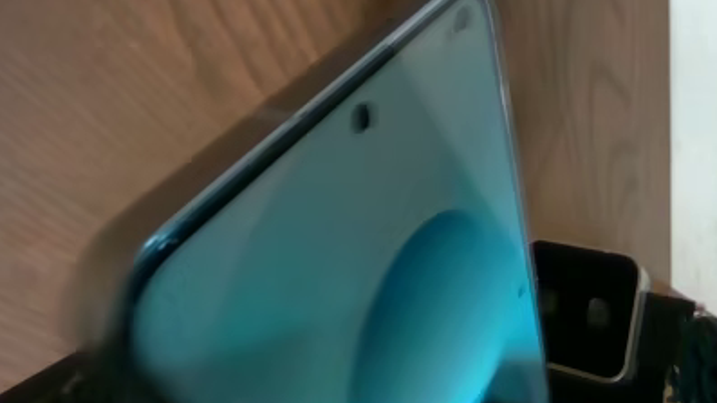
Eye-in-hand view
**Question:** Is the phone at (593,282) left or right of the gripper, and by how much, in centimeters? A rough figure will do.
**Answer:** 6cm right or so.

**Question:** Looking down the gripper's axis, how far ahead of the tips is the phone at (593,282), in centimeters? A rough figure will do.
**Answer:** Roughly 8cm.

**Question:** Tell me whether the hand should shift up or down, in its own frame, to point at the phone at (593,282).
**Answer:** Shift down.

